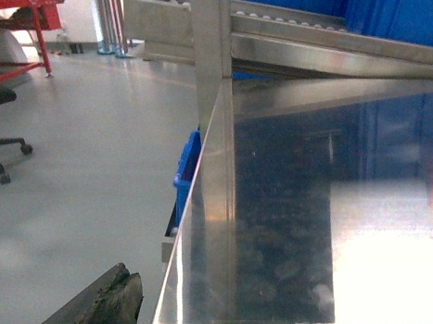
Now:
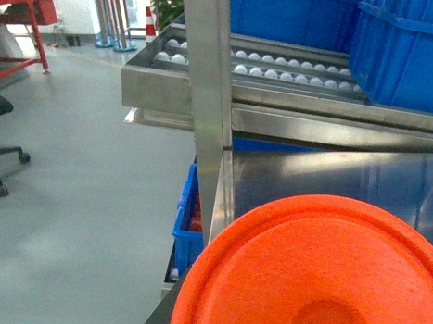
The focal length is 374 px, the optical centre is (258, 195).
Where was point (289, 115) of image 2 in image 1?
[287, 42]
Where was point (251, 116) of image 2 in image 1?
[250, 42]
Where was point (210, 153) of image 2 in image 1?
[210, 81]
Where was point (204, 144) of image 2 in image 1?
[204, 71]
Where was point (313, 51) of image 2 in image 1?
[312, 14]
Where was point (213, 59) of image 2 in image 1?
out of view
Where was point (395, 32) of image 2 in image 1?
out of view
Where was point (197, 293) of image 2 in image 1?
moved
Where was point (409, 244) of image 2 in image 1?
moved
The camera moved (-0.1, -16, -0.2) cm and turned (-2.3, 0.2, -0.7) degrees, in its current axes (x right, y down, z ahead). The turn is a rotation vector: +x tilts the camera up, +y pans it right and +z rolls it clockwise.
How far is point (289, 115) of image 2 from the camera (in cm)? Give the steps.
Match in image 1: (287, 42)
Lens distortion: small
Without the rotation = (287, 42) rotated by (2.3, -0.2, 0.7) degrees = (288, 25)
Shift in y = 25 - 115 = -90 px
Pixels from centre = 25 - 195 = -170 px
Depth = (focal length × move down - pixels from centre × move ahead) / shift = (374 × (-16) - (-170) × (-0.2)) / (-90) = (-5984 - 34) / (-90) = -6018 / (-90) = 66.9 cm
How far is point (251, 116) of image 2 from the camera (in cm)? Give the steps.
Match in image 1: (250, 42)
Lens distortion: small
Without the rotation = (250, 42) rotated by (2.3, -0.2, 0.7) degrees = (251, 24)
Shift in y = 24 - 116 = -92 px
Pixels from centre = 24 - 195 = -171 px
Depth = (focal length × move down - pixels from centre × move ahead) / shift = (374 × (-16) - (-171) × (-0.2)) / (-92) = (-5984 - 34.2) / (-92) = -6018.2 / (-92) = 65.4 cm
